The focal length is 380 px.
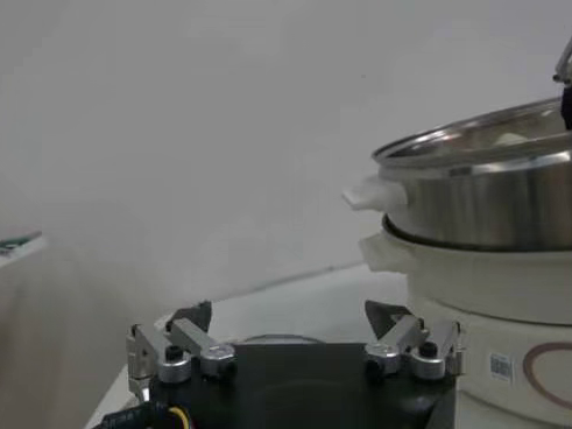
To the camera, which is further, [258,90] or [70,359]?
[70,359]

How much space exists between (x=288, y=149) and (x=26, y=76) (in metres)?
0.476

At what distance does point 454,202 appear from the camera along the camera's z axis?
0.919 ft

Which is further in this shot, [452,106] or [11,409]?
[11,409]

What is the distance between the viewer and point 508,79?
655 mm

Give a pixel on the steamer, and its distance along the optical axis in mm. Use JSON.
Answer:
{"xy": [522, 188], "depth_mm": 245}

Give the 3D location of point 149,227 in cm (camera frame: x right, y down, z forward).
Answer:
(-25.3, 2.5, 69.7)

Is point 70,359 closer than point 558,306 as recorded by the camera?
No

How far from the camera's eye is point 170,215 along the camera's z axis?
69.2cm

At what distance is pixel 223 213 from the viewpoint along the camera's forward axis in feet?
2.276

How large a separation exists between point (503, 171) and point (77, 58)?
26.70 inches

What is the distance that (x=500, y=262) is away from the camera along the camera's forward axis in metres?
0.270

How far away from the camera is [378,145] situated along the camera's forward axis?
675 mm

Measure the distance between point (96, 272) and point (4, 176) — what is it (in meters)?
0.240

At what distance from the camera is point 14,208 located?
68.6cm

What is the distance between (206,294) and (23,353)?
401mm

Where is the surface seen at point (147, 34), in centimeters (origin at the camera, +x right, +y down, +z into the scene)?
(-23.5, -30.4, 63.6)

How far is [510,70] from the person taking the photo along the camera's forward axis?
2.140 feet
